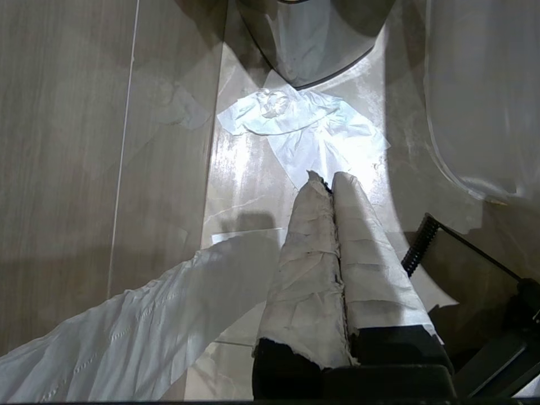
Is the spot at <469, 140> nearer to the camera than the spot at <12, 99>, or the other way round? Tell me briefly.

The spot at <12, 99> is in front.

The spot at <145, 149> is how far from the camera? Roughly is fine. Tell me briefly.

I'd estimate 39 centimeters.

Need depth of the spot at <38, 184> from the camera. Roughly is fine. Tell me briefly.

Maybe 24 centimeters.

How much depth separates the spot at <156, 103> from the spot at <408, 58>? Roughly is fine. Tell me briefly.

Something like 18 centimeters.

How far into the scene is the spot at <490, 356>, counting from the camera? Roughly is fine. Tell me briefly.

Close to 38 centimeters.

